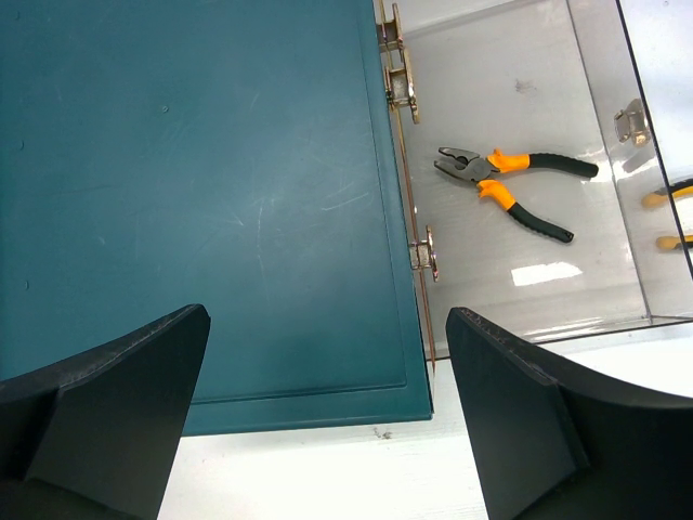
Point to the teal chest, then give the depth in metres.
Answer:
(196, 163), 0.211 metres

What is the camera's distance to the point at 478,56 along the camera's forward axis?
41.5 centimetres

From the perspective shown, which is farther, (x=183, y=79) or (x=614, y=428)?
(x=183, y=79)

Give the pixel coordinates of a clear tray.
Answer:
(520, 118)

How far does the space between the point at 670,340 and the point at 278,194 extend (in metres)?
0.360

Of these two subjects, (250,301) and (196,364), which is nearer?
(196,364)

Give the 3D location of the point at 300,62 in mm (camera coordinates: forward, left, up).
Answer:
(203, 20, 98)

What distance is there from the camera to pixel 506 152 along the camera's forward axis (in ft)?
1.312

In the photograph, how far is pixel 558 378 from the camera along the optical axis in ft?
0.270

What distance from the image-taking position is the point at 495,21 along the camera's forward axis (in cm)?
41.4

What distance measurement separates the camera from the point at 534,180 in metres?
0.392

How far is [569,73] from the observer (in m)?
0.394

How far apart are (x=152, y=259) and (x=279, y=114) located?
9.6 centimetres

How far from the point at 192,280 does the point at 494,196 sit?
0.959 ft

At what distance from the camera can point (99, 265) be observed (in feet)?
0.713

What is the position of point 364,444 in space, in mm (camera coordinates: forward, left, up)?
(406, -21, -171)

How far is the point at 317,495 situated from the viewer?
41.1 centimetres

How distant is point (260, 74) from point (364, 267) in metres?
0.110

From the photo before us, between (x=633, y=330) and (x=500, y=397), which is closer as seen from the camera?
(x=500, y=397)
